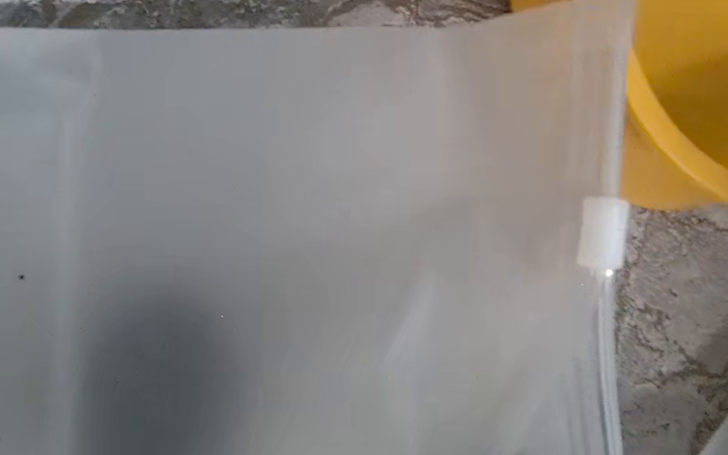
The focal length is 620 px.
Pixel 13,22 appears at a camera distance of 21.4 centimeters.
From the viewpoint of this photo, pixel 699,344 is 22.8 centimeters away.
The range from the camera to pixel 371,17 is 23.1 centimeters.
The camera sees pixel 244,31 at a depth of 22.2 centimeters.
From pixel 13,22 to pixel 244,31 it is 7.2 centimeters.
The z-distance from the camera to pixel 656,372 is 22.3 centimeters.
